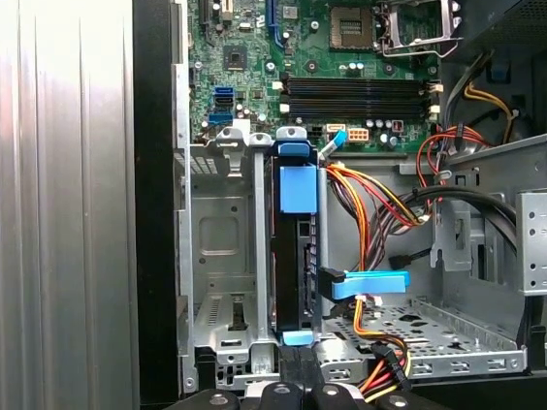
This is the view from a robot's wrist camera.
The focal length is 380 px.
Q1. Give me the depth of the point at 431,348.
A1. About 253 mm

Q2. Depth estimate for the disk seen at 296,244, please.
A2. About 219 mm

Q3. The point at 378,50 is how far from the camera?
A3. About 367 mm

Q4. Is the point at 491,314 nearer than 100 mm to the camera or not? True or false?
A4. False

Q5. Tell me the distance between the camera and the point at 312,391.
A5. About 114 mm

